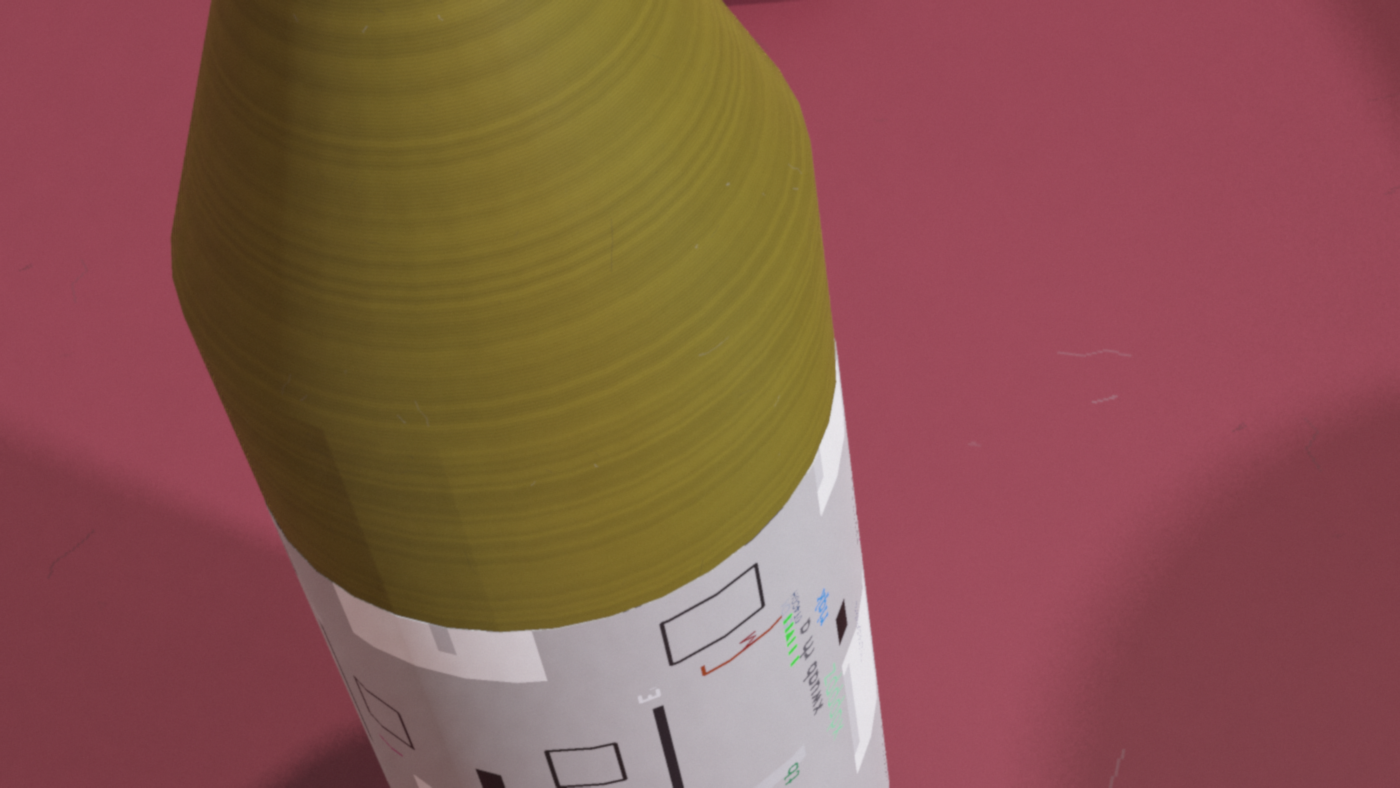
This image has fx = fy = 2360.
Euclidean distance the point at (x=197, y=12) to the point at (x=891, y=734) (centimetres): 27.8
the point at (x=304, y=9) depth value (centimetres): 23.3
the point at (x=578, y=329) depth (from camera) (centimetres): 24.8
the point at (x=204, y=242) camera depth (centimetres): 25.9
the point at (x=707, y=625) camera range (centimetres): 28.8
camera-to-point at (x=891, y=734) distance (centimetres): 43.7
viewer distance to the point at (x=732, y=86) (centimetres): 25.8
